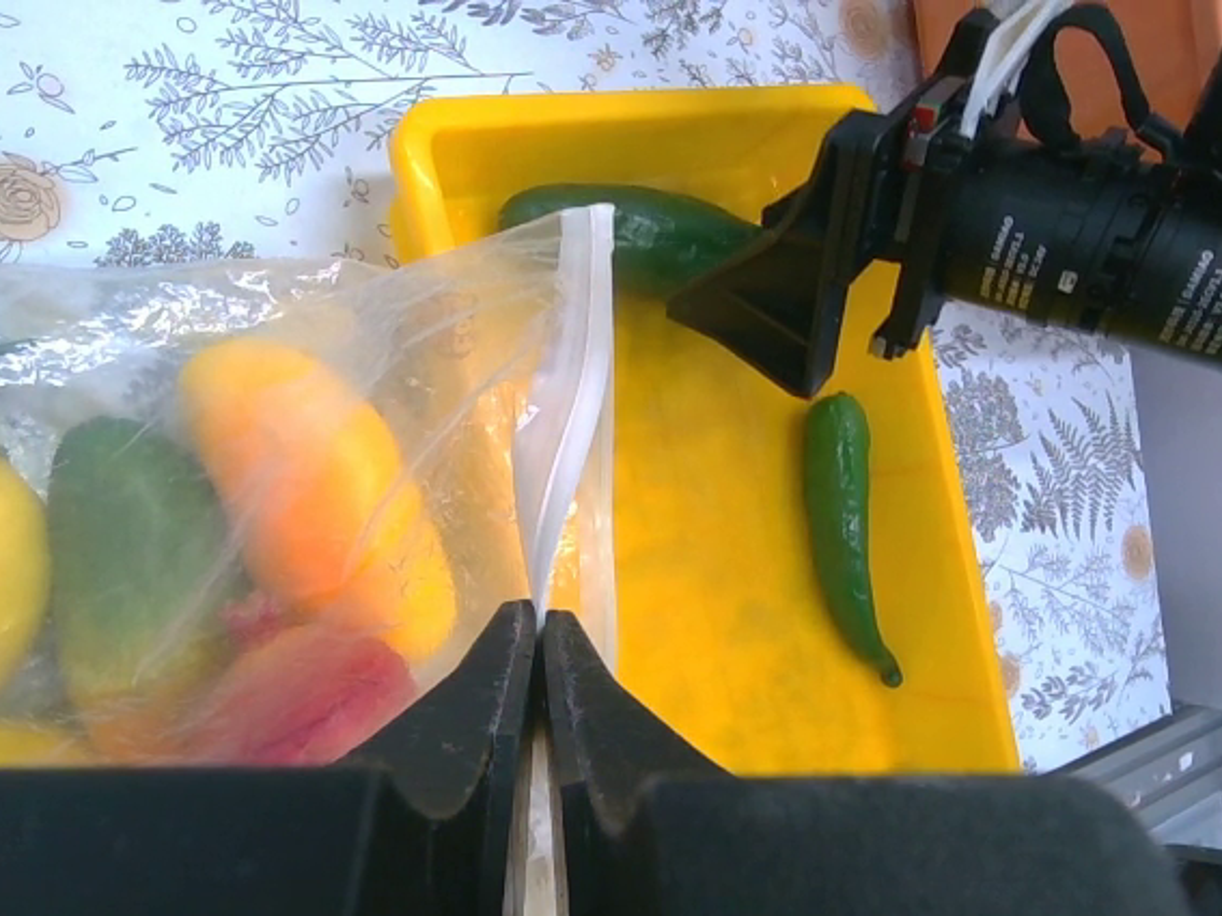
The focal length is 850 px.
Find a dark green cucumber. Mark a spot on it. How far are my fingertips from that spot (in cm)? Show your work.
Where the fingertips would meet: at (537, 627), depth: about 14.9 cm
Dark green cucumber: at (837, 425), depth: about 42.2 cm
Ahead = object depth - fingertip depth = 42.2 - 14.9 = 27.3 cm
Right of the fingertips: about 14.7 cm
Down from the fingertips: about -6.8 cm
Total distance = sqrt(ahead^2 + right^2 + down^2) = sqrt(27.3^2 + 14.7^2 + (-6.8)^2) = 31.7 cm
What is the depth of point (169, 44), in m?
0.31
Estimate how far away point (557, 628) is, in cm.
12.9
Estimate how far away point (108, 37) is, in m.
0.30
